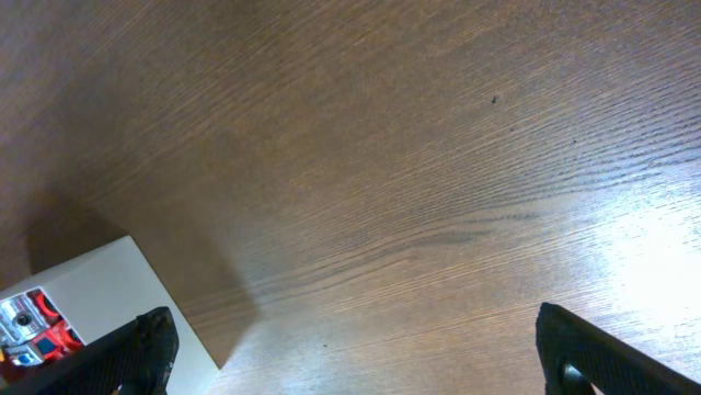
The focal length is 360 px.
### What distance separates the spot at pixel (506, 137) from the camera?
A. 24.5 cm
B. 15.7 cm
A

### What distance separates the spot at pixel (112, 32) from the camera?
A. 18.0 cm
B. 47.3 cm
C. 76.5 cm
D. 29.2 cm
D

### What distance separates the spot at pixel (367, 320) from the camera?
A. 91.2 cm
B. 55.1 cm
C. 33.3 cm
C

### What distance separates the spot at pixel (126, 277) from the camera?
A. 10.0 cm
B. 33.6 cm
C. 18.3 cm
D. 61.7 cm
B

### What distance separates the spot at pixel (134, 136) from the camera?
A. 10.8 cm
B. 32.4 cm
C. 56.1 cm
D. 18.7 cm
B

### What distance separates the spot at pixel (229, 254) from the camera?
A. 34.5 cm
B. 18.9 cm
A

